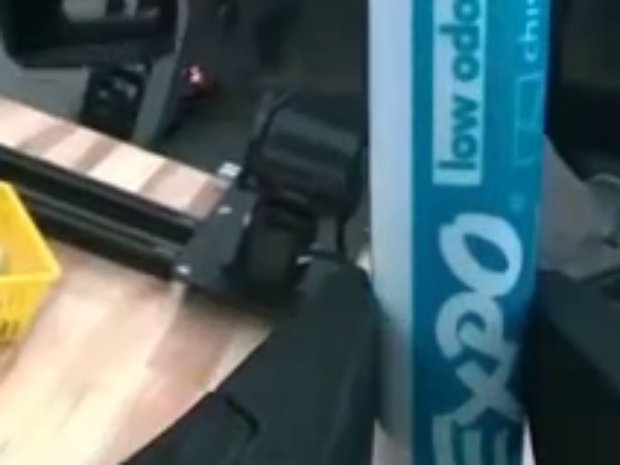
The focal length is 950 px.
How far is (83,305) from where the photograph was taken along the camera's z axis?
0.663 m

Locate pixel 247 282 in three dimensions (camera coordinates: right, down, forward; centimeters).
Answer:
(-4.4, 3.5, 69.9)

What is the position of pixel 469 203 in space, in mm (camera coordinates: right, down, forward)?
(16, -3, 92)

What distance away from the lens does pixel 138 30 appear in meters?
0.199

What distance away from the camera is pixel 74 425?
0.566 meters

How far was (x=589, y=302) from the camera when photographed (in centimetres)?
9.6

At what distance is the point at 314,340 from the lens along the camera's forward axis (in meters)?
0.087

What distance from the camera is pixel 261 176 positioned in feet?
2.197

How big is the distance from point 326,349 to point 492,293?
2.1 centimetres

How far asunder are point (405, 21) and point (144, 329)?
591mm

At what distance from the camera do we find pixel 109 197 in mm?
760

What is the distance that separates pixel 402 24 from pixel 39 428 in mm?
510

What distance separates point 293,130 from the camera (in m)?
0.646

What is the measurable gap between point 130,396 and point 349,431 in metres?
0.540

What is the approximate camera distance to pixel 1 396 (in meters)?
0.567

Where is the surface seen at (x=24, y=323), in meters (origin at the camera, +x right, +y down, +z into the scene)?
(-0.174, 0.054, 0.600)
